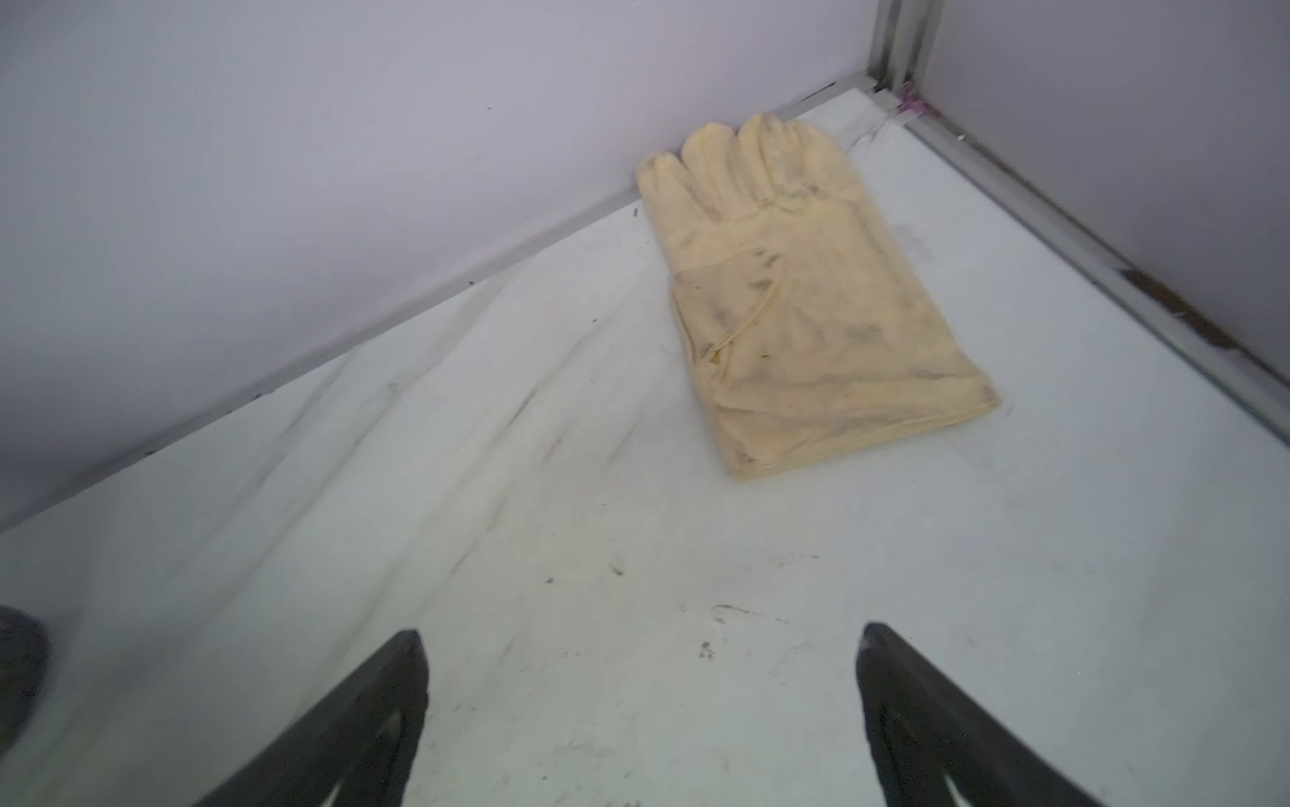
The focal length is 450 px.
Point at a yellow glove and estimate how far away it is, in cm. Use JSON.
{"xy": [803, 300], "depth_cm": 26.6}
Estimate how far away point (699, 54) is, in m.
0.31
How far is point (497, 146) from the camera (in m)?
0.31
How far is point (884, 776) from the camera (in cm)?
8.6
